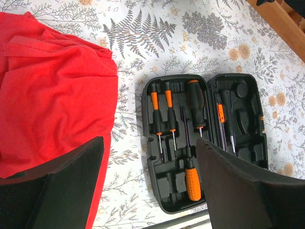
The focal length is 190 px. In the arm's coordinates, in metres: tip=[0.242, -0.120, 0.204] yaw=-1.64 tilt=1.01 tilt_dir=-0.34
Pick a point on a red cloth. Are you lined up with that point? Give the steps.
Red cloth: at (52, 95)
Spot straight below the gripper: (108, 136)
Error right in the picture ≈ -0.084 m
Error up in the picture ≈ 0.058 m
Picture right, in the arm's axes = (cos(yaw), sin(yaw)) = (cos(-1.64), sin(-1.64)) = (-0.069, -0.998)
Picture up, in the arm's axes = (-sin(yaw), cos(yaw)) = (0.998, -0.069)
Move = error right × picture right + error up × picture up = -0.084 × (-0.069, -0.998) + 0.058 × (0.998, -0.069) = (0.064, 0.080) m
Target = tip + move = (0.242, -0.120) + (0.064, 0.080) = (0.306, -0.040) m
Distance to move = √(0.064² + 0.080²) = 0.102 m
Lined up (within 0.02 m)? 0.102 ≥ 0.02, so no
